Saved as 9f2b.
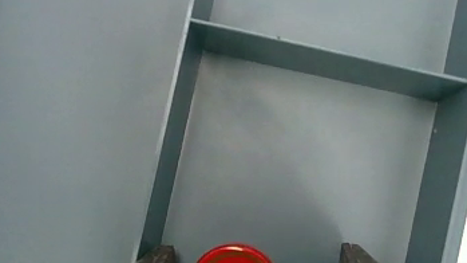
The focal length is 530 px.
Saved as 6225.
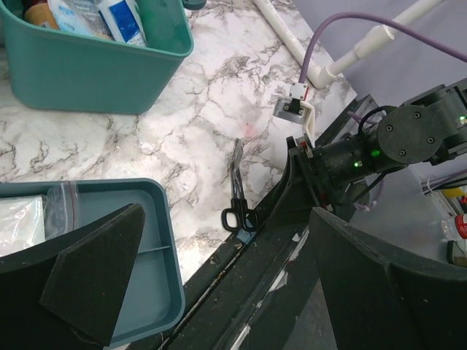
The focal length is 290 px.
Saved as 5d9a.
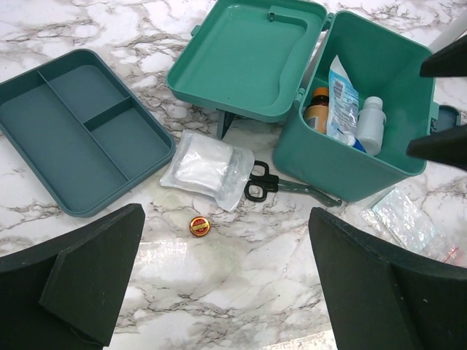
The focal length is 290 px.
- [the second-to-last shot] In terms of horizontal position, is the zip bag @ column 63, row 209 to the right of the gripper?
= No
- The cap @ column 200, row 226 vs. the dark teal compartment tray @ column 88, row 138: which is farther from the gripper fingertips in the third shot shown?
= dark teal compartment tray
